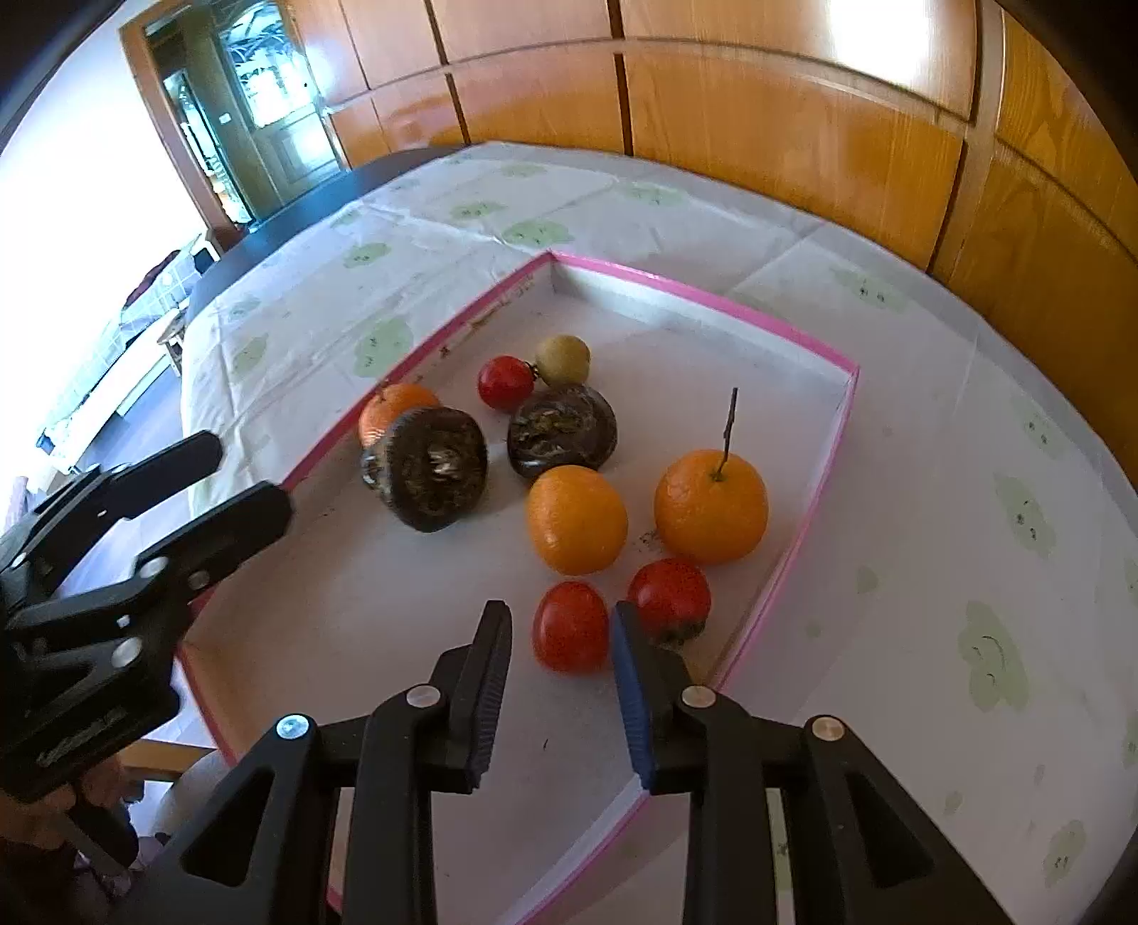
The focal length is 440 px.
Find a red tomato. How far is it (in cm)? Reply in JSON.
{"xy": [571, 627], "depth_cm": 13.2}
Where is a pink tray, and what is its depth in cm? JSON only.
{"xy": [782, 427], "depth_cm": 18.2}
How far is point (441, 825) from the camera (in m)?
0.120
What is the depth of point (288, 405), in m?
0.247
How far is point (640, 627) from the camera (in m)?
0.104
